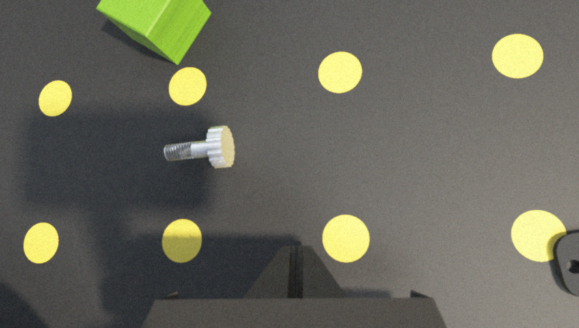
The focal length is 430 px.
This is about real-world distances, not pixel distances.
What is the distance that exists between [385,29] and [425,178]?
0.180ft

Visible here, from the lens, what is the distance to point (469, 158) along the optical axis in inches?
5.43

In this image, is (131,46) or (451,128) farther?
(131,46)

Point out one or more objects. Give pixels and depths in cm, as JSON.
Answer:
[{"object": "cube", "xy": [158, 23], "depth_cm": 14.5}, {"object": "bolt", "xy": [211, 147], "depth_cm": 14.2}]

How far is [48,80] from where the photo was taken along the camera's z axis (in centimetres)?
17.8

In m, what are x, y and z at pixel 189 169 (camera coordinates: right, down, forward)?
(-0.037, 0.002, 0.157)

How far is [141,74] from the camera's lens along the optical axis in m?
0.169

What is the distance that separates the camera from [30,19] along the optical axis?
0.610 ft

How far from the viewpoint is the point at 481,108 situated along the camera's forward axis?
14.0 centimetres

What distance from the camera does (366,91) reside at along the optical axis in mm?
149

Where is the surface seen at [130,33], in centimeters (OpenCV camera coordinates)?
(-5.9, -4.8, 15.8)

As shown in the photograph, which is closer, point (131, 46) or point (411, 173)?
point (411, 173)

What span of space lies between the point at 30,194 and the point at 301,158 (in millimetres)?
109

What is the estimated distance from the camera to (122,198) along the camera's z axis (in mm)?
161

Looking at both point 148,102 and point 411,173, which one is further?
point 148,102

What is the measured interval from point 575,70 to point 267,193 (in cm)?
10.7

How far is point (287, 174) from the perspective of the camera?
0.490 ft

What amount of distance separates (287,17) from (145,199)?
0.283 ft
